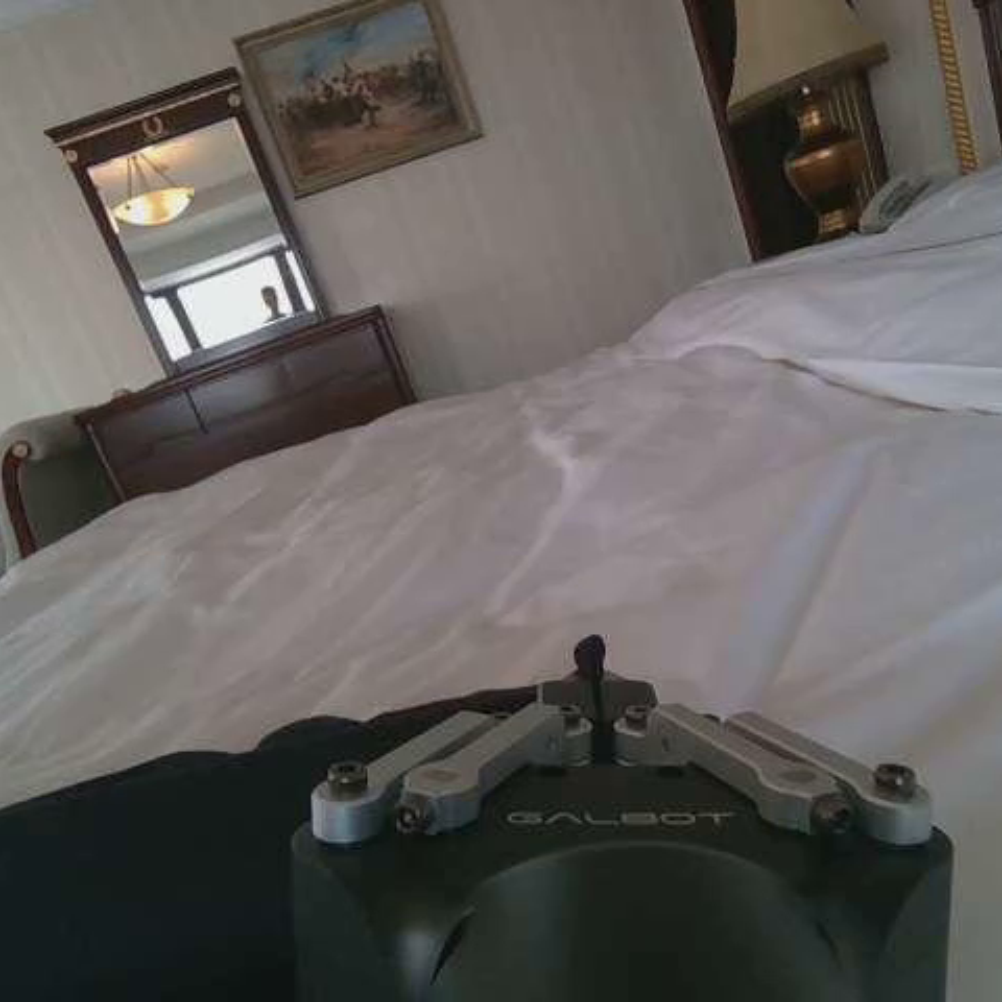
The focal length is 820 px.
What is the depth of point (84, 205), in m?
3.172
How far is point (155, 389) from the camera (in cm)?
290.6
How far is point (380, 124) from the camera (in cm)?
325.2
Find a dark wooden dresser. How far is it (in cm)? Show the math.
Pixel: (326, 376)
Endpoints: (100, 457), (398, 353)
Size in the image = √((398 - 100)² + (457 - 353)²) = 316 px
Real size ≈ 113.4 cm
Distance = focal length · real size / size in the image = 820 · 113.4 / 316 = 294.3 cm
